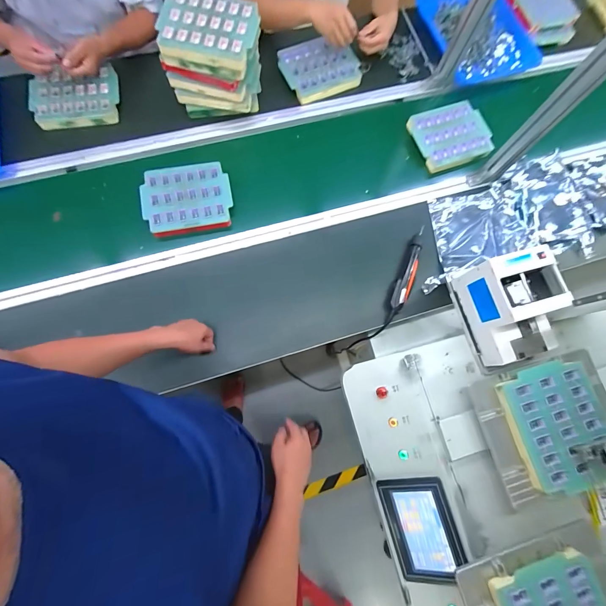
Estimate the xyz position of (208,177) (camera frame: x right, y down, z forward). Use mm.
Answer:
(-254, -337, 839)

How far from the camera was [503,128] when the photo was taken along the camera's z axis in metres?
1.096

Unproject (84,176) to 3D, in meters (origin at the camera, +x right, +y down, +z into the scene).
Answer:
(-0.606, -0.351, 0.865)

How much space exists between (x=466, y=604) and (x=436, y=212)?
2.792ft

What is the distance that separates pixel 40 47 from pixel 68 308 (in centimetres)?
66.3

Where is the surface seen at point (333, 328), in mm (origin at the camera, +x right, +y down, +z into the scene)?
(77, 64, 783)

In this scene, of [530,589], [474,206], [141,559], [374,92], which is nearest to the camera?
[141,559]

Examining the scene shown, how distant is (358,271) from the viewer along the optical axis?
82.3 centimetres

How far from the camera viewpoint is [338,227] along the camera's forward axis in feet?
2.760

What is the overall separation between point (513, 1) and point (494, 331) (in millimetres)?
1141

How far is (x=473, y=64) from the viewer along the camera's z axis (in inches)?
38.99

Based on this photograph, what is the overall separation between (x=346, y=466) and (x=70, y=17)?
1.805m

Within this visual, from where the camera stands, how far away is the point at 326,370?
1439 mm

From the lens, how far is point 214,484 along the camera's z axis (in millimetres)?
353

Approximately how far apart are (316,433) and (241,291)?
0.797m

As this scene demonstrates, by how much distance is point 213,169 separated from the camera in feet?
2.758

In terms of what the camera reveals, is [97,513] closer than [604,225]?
Yes

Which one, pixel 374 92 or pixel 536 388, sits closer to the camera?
pixel 536 388

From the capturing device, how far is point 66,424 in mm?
295

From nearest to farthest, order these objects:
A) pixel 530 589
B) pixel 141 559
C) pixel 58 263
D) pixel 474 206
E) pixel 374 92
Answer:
pixel 141 559 < pixel 530 589 < pixel 58 263 < pixel 474 206 < pixel 374 92

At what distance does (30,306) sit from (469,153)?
48.74 inches

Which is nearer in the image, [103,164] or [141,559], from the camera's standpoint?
[141,559]

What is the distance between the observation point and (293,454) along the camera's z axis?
23.10 inches
